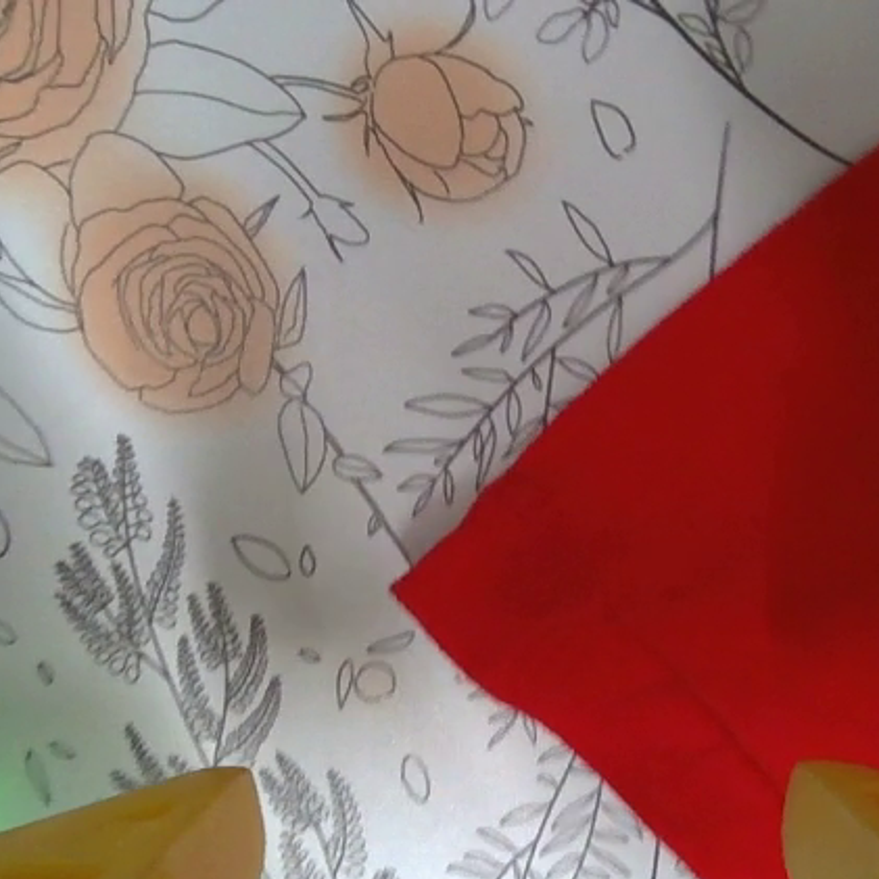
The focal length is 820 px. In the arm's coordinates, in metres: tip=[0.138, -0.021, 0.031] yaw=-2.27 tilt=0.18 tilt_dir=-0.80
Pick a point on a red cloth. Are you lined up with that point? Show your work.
Red cloth: at (850, 520)
Going straight down, the gripper lands at: (519, 701)
Offset right in the image ≈ 0.044 m
Offset up in the image ≈ 0.027 m
Image right, in the arm's axes = (cos(yaw), sin(yaw)) = (cos(-2.27), sin(-2.27)) = (-0.644, -0.765)
Image up, in the arm's axes = (-sin(yaw), cos(yaw)) = (0.765, -0.644)
Move = offset right × image right + offset up × image up = 0.044 × (-0.644, -0.765) + 0.027 × (0.765, -0.644) = (-0.008, -0.051) m
Goal = tip + move = (0.138, -0.021) + (-0.008, -0.051) = (0.130, -0.072) m
Distance to move = √((-0.008)² + (-0.051)²) = 0.052 m
Lined up (within 0.02 m)? 0.052 ≥ 0.02, so no
